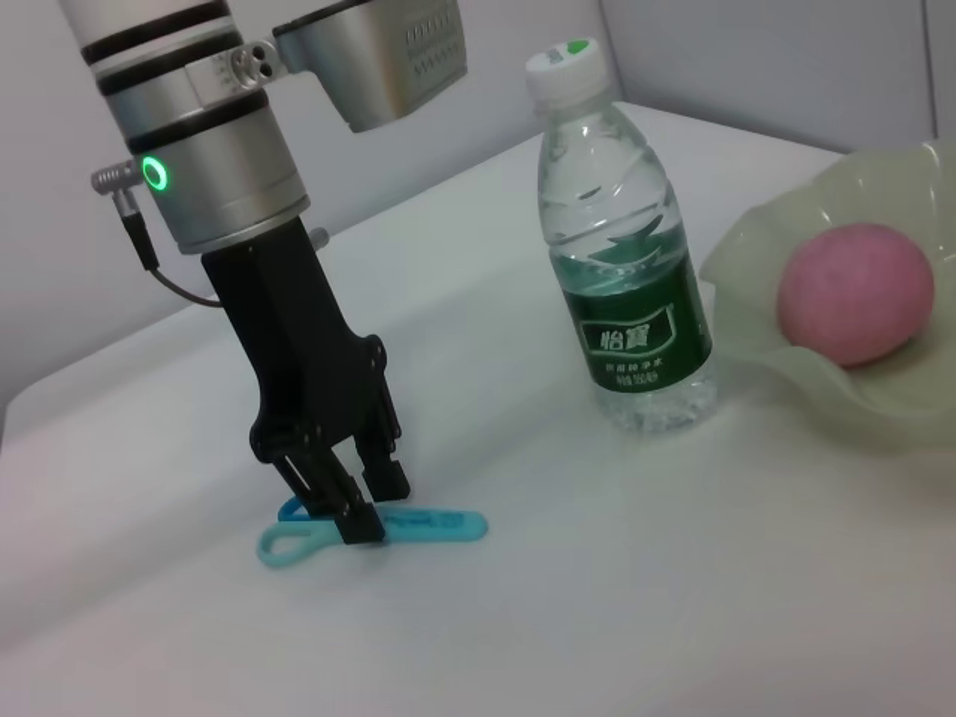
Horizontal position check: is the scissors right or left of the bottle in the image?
left
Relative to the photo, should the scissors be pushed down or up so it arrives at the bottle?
up
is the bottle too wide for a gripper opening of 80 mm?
no
